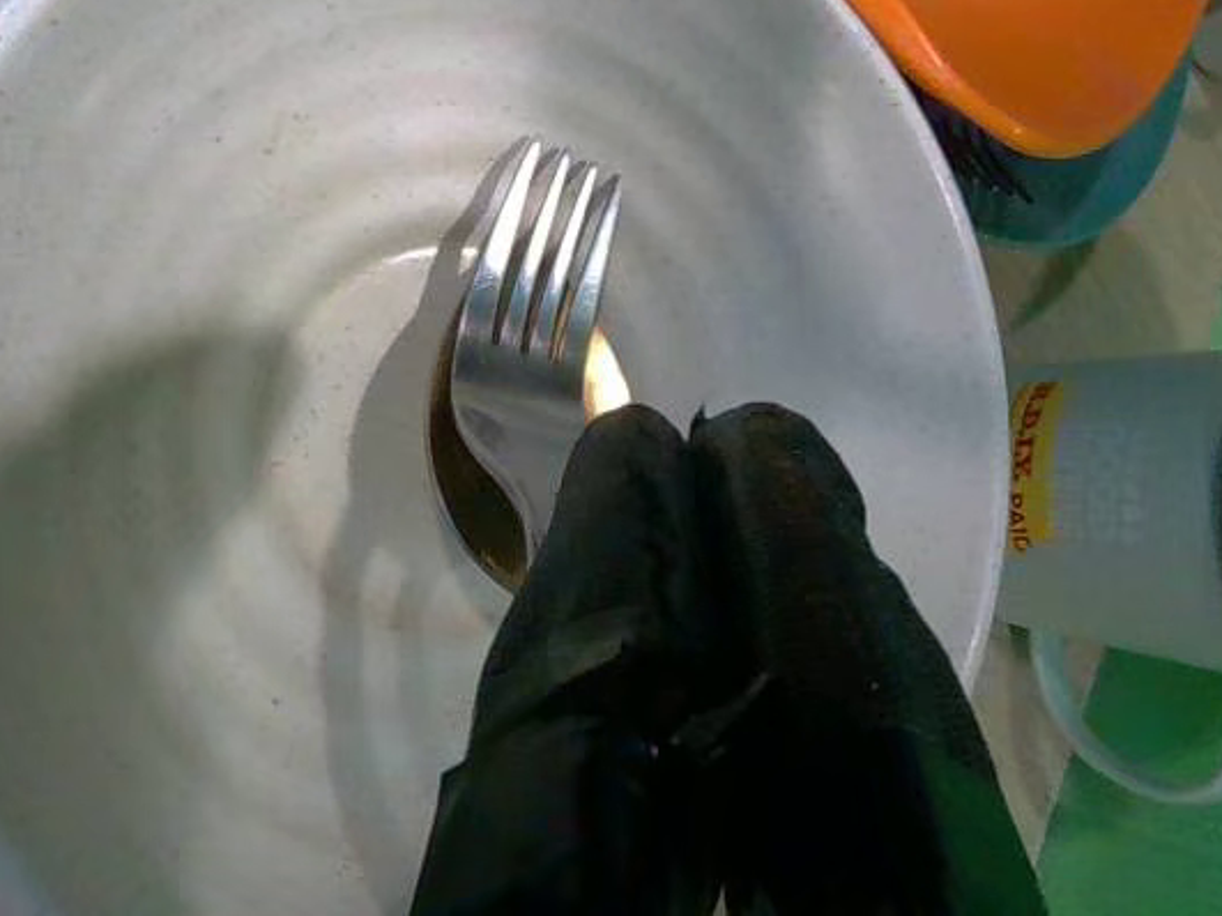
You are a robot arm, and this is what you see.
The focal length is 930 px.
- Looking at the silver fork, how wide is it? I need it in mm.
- 22mm.
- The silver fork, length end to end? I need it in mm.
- 58mm.
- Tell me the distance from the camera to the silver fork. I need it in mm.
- 153mm.
